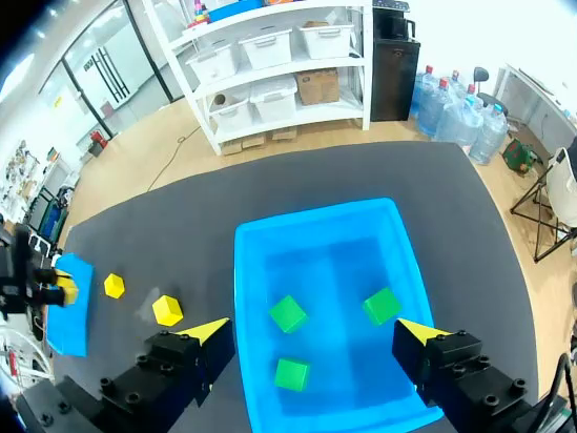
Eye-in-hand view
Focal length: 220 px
Which side of the yellow cube located at (x=165, y=309), left or right from the camera's view, can a gripper come in from sideways with no risk of bumping the green cube located at (x=383, y=305)? -> left
After a 180-degree roll of the camera about its lens axis, is the yellow cube located at (x=165, y=309) pictured to the left or right of the green cube located at (x=383, y=305)? -> right
